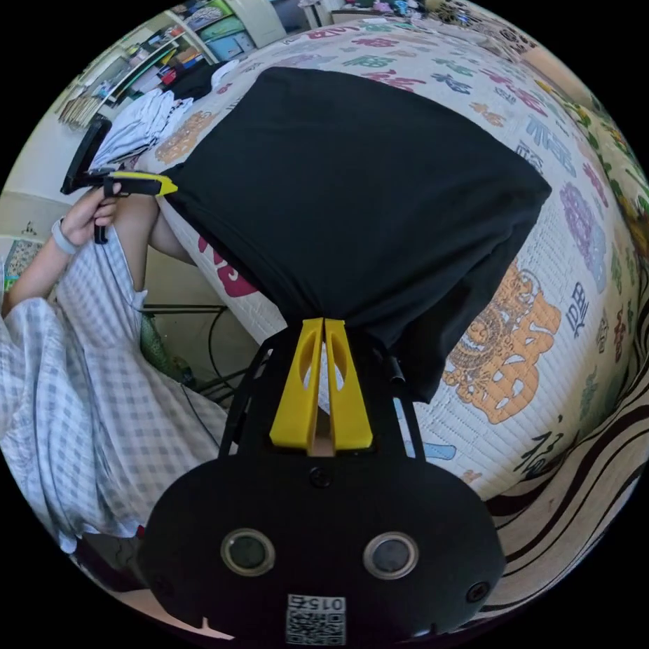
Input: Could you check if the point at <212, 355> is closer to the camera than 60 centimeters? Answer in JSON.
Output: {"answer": false}
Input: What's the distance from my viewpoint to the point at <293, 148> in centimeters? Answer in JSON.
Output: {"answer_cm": 16.7}
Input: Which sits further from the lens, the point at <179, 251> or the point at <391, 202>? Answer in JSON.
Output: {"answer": "point at <179, 251>"}
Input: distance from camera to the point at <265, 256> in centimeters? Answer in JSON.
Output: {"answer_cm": 18.6}
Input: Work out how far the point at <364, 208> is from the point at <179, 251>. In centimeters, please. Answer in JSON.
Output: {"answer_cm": 50.8}
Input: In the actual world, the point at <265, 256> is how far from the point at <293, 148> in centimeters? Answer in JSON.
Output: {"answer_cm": 13.1}
